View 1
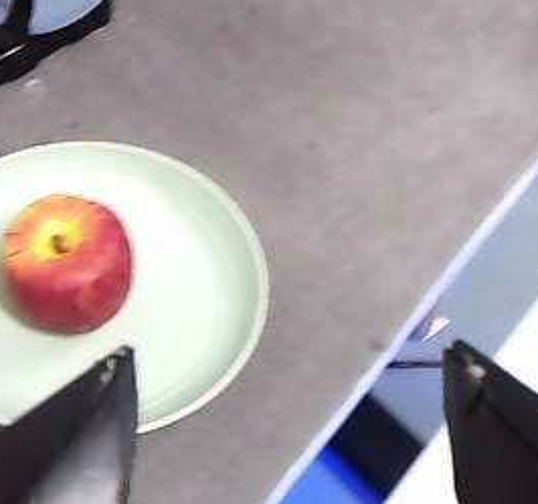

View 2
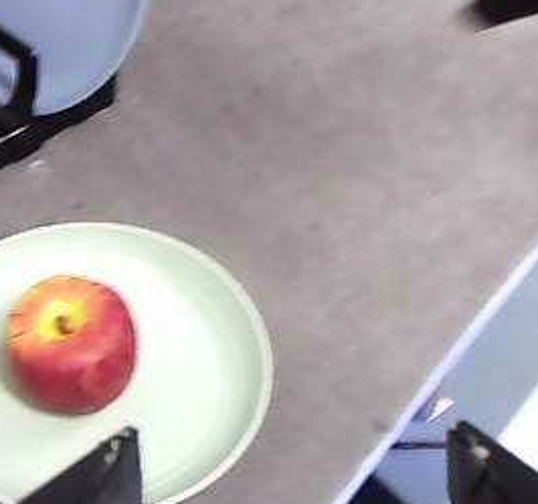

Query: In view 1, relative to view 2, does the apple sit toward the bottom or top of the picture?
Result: top
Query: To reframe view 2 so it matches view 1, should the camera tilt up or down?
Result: down
